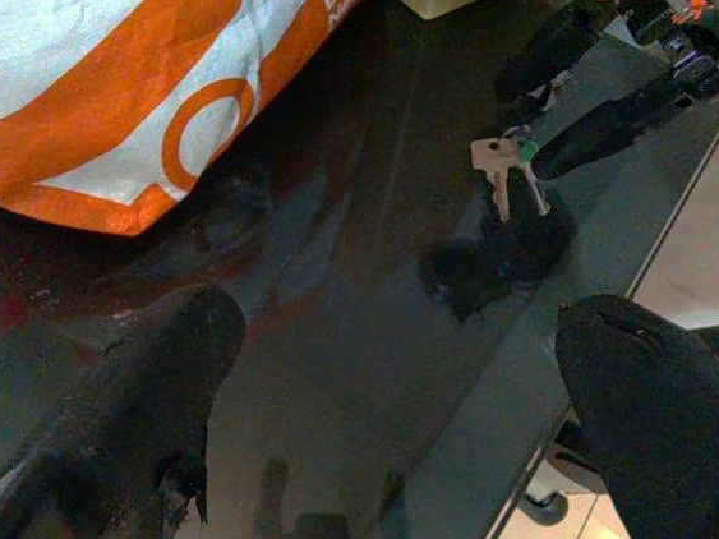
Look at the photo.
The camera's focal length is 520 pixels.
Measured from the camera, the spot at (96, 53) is 198 mm away.
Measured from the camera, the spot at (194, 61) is 227 mm away.
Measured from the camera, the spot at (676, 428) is 68 mm away.
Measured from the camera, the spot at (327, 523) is 212 mm away.
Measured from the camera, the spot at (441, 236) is 286 mm away.
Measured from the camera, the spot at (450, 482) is 226 mm away.
